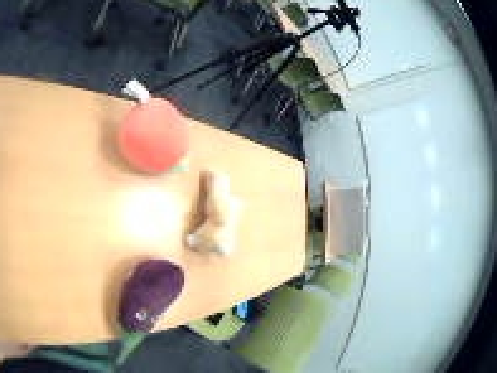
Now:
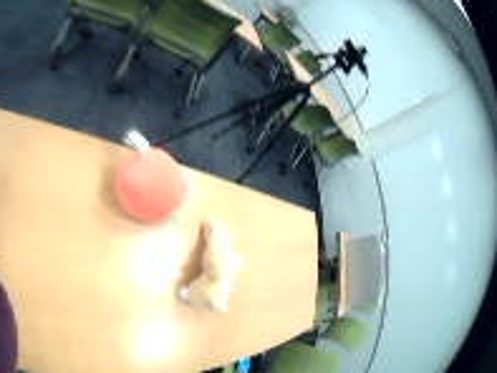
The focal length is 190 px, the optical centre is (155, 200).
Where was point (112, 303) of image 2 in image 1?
[122, 250]
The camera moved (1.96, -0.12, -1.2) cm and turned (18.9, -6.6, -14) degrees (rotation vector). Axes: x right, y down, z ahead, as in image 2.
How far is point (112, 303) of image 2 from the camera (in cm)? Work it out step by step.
Same point in image 1: (122, 250)
Lens distortion: too large to triangulate
Depth by eye ≈ 30.4 cm
